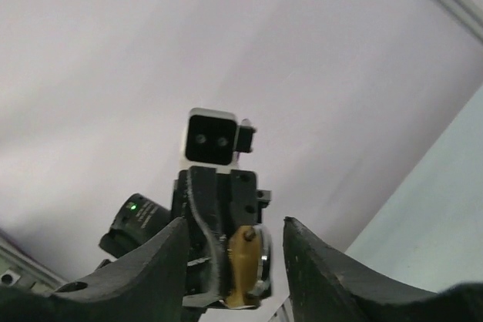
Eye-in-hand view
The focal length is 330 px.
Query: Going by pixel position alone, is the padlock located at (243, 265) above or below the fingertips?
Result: below
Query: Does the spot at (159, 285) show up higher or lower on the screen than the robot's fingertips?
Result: lower
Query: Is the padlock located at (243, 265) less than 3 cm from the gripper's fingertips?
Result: yes
